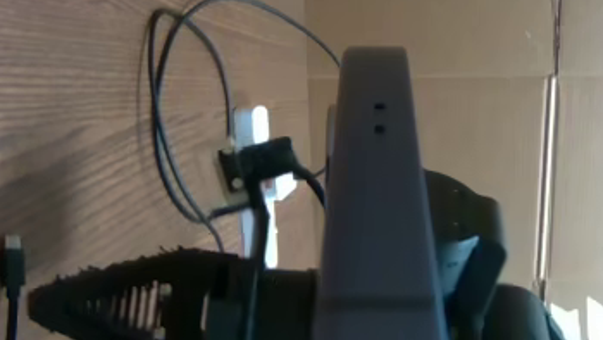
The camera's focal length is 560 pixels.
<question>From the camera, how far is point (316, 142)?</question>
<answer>1064 millimetres</answer>
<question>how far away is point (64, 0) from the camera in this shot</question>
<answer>378 millimetres</answer>
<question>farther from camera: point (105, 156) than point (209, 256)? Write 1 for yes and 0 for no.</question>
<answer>1</answer>
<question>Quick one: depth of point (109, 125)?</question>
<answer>419 millimetres</answer>
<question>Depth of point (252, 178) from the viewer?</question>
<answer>309 millimetres</answer>
